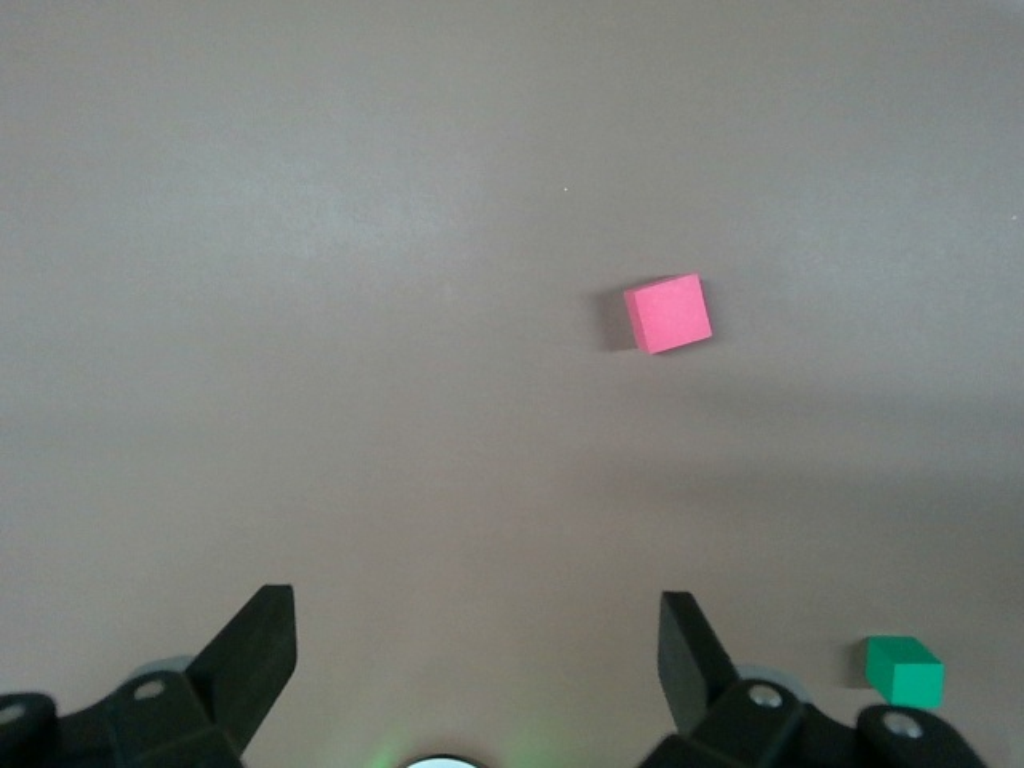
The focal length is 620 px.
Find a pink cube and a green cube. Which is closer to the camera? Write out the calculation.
Pink cube: pixel (666, 308), depth ≈ 55.9 cm
Green cube: pixel (904, 671), depth ≈ 62.2 cm
Depths: 55.9 < 62.2
Closer to the camera: pink cube
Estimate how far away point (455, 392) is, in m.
0.638
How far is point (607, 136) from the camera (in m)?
0.593
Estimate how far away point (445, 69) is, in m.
0.588
